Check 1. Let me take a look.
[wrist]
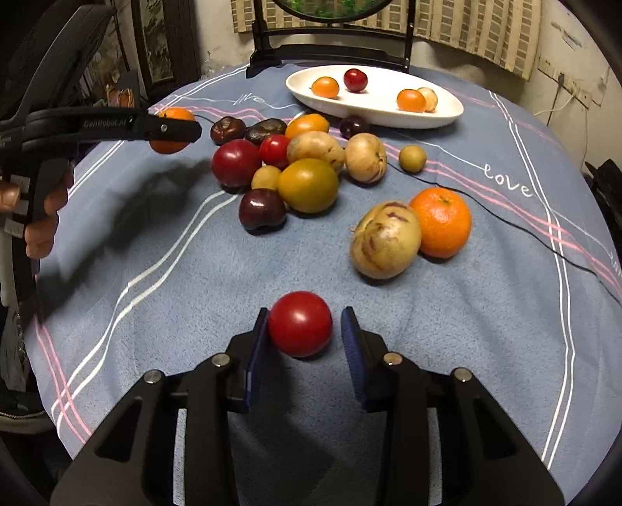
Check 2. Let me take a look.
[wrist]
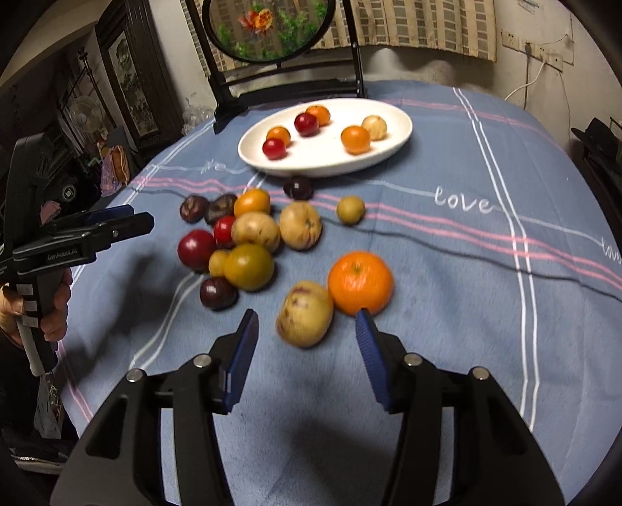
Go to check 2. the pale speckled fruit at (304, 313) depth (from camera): 13.9 cm
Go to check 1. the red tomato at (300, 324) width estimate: 3.0 cm
